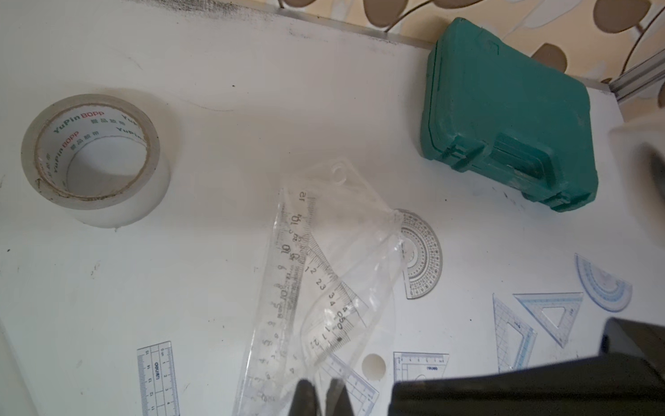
(1) Who is nearer to the camera, the spot at pixel 615,26 or the spot at pixel 166,117? Format: JSON
Solution: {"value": "spot at pixel 166,117"}
(2) Who is nearer to the camera, the spot at pixel 36,212 or the spot at pixel 553,5? Format: JSON
Solution: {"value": "spot at pixel 36,212"}
(3) Who is nearer to the camera, the spot at pixel 493,57 or the spot at pixel 98,215? Format: JSON
Solution: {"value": "spot at pixel 98,215"}
(4) Given 430 mm, is the spot at pixel 130,254 nearer the camera than that? Format: JSON
Solution: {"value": true}
